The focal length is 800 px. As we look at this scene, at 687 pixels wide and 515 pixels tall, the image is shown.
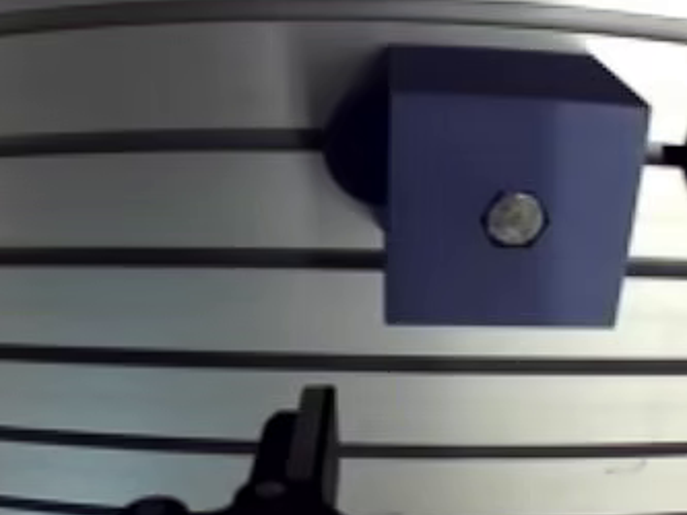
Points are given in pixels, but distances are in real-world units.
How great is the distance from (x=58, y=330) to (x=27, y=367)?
30 mm

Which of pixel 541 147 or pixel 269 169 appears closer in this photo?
pixel 541 147

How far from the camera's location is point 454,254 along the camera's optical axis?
0.768ft

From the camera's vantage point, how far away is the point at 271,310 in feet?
1.07

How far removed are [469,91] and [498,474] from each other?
216 millimetres

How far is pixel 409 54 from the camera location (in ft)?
0.84

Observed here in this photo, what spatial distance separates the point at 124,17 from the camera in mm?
280

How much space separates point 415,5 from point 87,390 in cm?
22.3

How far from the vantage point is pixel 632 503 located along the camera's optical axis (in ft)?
1.22

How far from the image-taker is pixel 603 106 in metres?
0.21

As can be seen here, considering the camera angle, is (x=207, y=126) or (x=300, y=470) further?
(x=207, y=126)

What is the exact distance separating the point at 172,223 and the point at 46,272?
0.209ft

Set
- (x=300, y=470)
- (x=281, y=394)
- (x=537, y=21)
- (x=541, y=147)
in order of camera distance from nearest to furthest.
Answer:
(x=300, y=470)
(x=541, y=147)
(x=537, y=21)
(x=281, y=394)

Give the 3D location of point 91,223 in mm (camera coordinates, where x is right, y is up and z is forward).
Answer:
(-103, 15, 312)

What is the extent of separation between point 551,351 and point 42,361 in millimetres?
230

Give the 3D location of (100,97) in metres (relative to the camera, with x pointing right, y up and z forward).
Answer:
(-0.092, 0.061, 0.287)

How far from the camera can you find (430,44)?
0.27m

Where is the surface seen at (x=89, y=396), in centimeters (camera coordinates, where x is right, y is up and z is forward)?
(-11.9, -6.4, 35.3)

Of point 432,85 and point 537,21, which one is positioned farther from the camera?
point 537,21

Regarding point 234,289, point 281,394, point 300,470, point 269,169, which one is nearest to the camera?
point 300,470

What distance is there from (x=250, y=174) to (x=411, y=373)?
0.368 feet

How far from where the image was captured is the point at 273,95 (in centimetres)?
28.5

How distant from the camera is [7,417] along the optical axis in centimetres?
36.2
